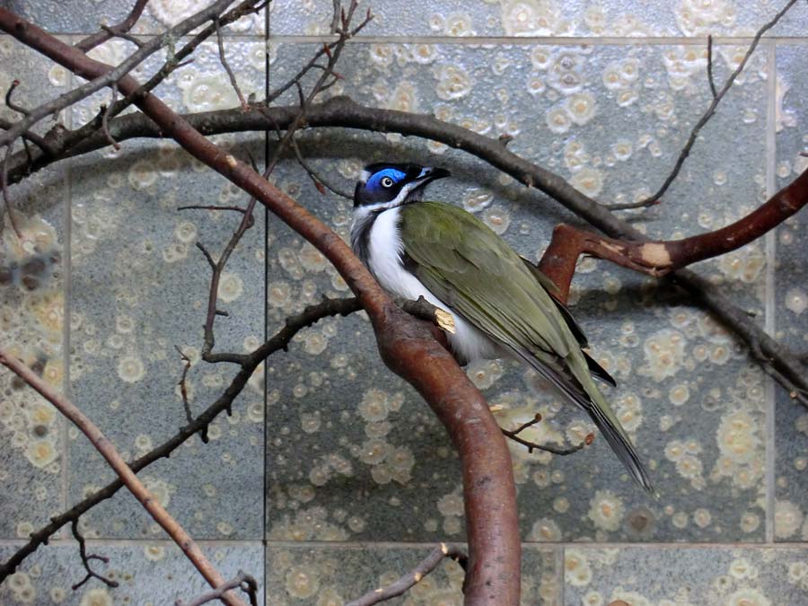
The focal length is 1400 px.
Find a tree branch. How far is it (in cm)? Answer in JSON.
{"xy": [510, 167], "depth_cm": 94.9}
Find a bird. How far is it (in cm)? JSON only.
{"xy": [479, 289], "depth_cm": 87.3}
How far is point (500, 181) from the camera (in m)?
0.987
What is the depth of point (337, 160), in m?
0.985
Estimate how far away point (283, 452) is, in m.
0.976
